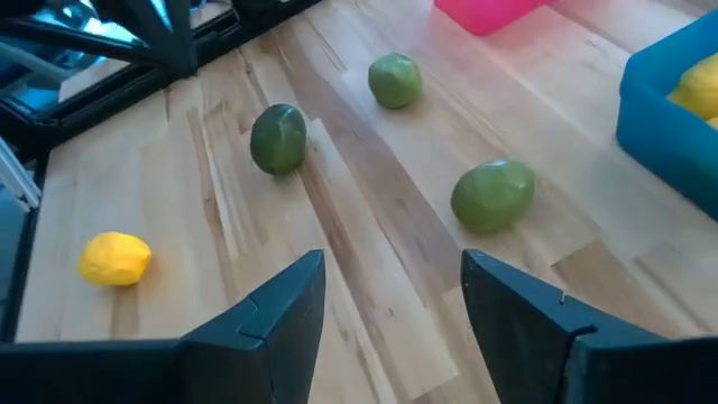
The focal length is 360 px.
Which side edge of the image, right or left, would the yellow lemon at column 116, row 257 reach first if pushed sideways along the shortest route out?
left
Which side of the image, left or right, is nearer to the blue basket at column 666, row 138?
right
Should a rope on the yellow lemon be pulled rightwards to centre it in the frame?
yes
